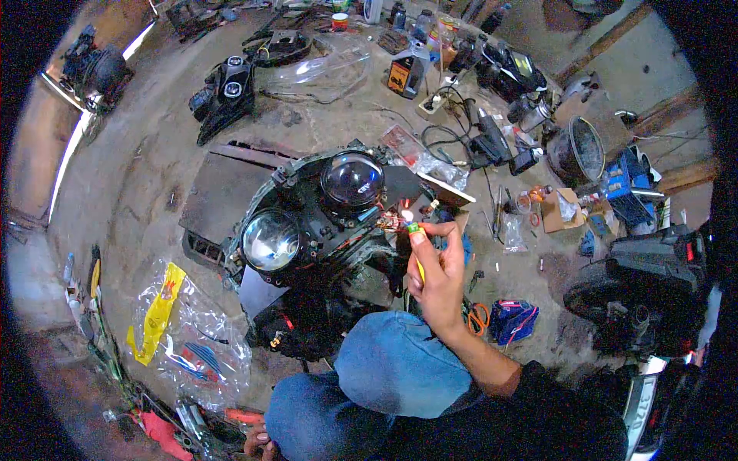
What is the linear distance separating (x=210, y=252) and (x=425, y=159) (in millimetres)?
637

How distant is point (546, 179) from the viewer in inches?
29.58

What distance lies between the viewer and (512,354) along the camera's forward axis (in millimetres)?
658

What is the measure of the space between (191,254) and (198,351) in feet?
1.28

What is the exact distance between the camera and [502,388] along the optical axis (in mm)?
272

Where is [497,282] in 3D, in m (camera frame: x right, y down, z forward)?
(0.433, 0.172, 0.699)

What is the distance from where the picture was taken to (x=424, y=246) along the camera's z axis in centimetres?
27.1

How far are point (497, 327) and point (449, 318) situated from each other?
1.789 feet

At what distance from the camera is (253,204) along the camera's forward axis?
9.78 inches

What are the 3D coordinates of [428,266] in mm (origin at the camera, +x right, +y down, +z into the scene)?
(67, 39, 259)

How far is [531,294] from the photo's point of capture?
27.72 inches

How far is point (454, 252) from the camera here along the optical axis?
27.5cm

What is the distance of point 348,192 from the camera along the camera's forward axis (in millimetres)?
263

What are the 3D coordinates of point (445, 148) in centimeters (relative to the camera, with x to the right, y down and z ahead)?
(25.7, -28.2, 73.1)

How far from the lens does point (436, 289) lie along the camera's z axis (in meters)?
0.25

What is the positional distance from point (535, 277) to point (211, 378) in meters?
1.17
